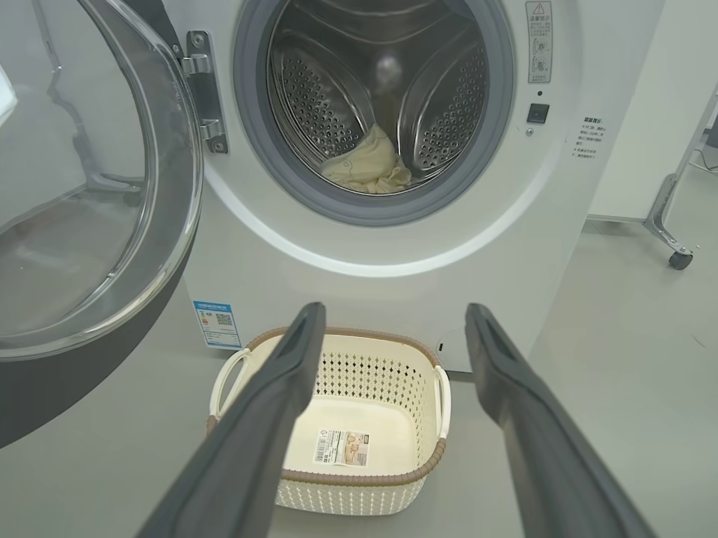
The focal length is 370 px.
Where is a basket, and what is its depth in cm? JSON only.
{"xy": [382, 389], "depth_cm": 60.8}
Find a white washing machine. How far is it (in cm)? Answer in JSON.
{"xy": [492, 81], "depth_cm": 40.9}
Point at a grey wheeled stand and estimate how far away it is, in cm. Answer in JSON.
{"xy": [681, 258], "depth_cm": 105.4}
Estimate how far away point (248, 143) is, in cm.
47.2
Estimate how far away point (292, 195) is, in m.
0.510
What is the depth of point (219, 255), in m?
0.558
